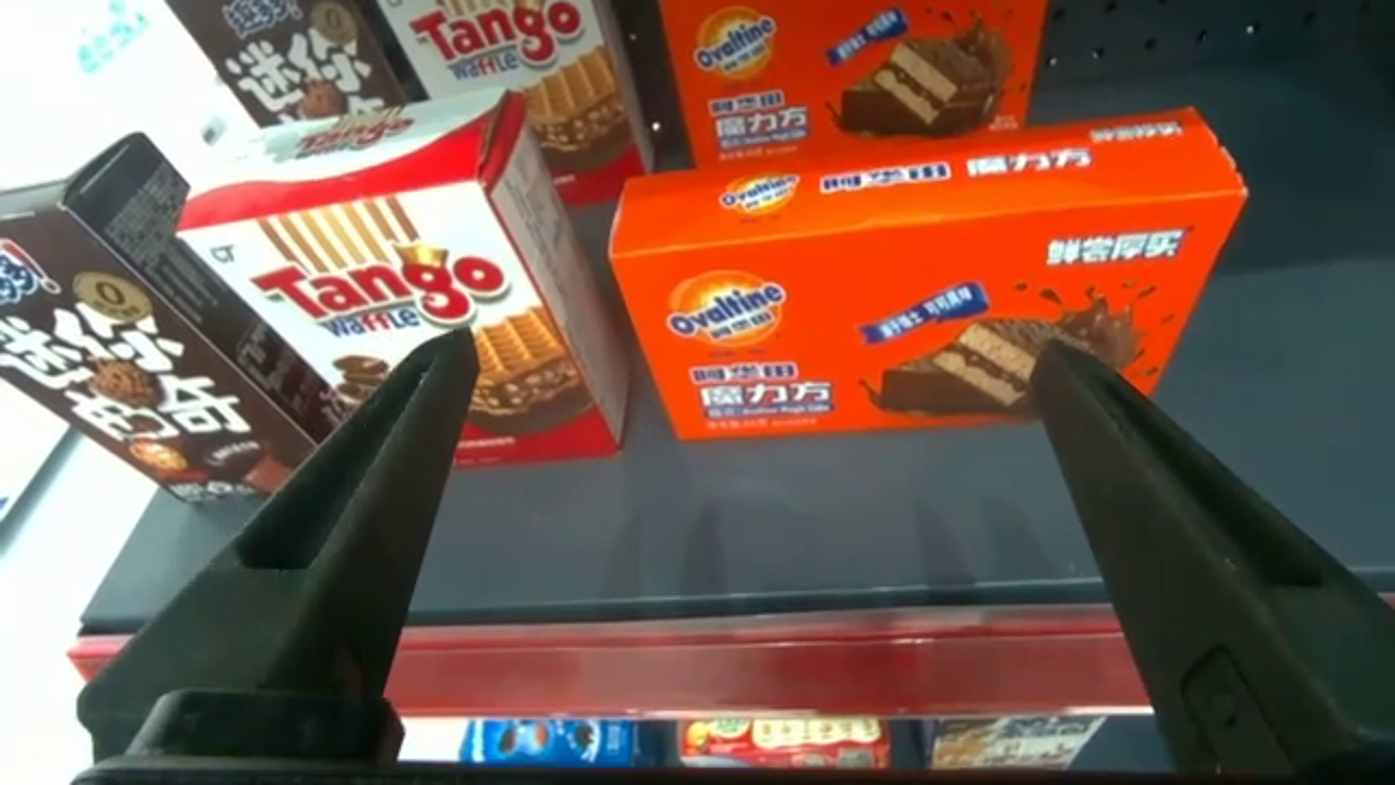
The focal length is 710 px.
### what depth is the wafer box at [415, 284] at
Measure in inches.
Approximately 8.5 inches.

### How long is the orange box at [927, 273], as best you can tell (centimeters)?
Looks like 17.1 centimeters.

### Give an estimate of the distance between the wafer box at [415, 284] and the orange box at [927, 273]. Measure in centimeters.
Looks like 15.3 centimeters.

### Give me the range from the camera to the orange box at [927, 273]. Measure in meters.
It's about 0.208 meters away.

